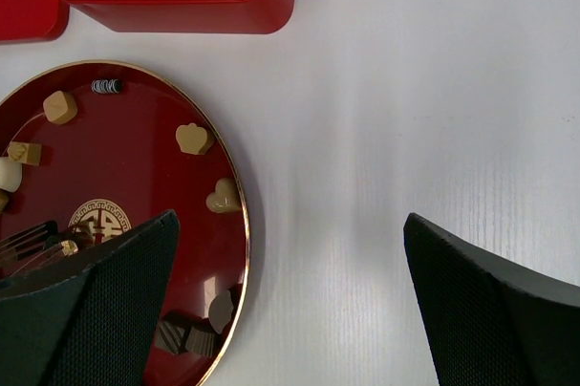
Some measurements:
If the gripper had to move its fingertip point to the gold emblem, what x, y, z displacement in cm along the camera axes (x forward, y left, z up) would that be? [17.7, 16.9, -1.8]
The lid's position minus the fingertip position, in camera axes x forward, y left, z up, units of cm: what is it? [20.9, 25.6, 17.9]
